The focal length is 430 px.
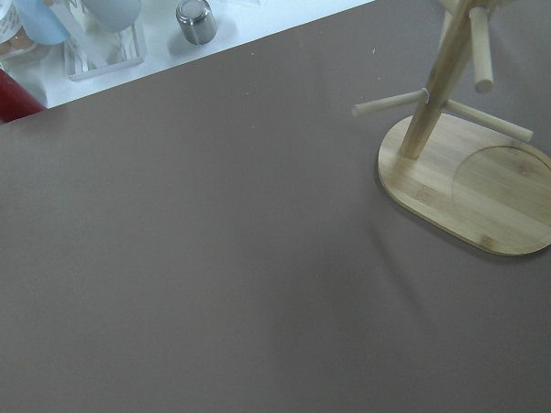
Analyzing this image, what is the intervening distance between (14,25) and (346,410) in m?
0.737

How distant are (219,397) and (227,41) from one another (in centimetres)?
54.1

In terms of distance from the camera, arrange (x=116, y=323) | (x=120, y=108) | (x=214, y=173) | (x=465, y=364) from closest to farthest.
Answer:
(x=465, y=364) → (x=116, y=323) → (x=214, y=173) → (x=120, y=108)

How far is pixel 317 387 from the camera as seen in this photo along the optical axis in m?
0.441

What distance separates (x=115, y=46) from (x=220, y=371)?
569 millimetres

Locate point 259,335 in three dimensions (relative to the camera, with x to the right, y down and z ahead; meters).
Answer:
(-0.017, 0.141, 0.464)

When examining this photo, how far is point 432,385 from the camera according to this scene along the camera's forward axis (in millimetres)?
431

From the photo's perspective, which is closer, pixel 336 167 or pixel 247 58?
pixel 336 167

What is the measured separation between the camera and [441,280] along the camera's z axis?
0.462 meters

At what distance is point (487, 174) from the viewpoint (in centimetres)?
48.6

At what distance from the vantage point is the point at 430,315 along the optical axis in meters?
0.452

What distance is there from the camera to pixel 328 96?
546mm

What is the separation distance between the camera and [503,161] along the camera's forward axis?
48.9 centimetres

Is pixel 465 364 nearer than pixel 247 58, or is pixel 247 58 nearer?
pixel 465 364

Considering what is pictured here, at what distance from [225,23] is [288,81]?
0.238m

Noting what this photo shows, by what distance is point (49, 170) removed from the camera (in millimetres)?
555

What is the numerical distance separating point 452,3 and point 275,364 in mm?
369

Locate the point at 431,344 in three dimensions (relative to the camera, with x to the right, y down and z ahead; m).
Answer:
(0.162, 0.144, 0.443)

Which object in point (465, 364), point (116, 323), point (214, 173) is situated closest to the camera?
point (465, 364)

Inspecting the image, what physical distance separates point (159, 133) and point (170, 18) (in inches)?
11.58

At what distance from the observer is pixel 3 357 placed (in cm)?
48.4

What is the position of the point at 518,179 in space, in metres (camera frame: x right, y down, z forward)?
(0.275, -0.030, 0.480)

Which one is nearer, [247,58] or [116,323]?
[116,323]
